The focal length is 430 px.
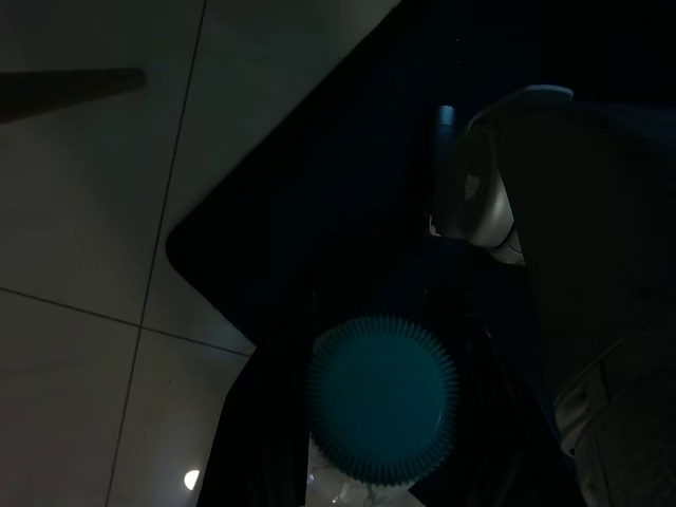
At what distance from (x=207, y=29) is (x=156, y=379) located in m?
0.48

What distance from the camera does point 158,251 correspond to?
582mm

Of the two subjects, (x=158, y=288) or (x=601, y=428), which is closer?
(x=601, y=428)

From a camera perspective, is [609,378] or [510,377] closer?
[510,377]

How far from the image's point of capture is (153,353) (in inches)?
24.08

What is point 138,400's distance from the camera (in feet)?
2.07

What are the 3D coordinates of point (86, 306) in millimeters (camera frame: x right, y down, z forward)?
(-366, 77, 610)

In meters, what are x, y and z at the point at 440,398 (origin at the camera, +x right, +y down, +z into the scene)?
(0.018, 0.026, 0.076)

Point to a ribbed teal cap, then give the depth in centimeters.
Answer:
(382, 400), 7.6 centimeters

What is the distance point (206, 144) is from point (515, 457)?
56.4 cm

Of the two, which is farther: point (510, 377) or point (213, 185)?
point (213, 185)

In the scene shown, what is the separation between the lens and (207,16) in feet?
1.70

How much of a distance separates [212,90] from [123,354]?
392 millimetres

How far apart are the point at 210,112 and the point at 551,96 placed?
428 mm

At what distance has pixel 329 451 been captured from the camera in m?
0.08

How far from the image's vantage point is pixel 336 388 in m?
0.08

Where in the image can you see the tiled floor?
(95,211)

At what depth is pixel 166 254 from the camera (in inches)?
22.92

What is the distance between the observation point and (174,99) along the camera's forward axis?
1.785 feet
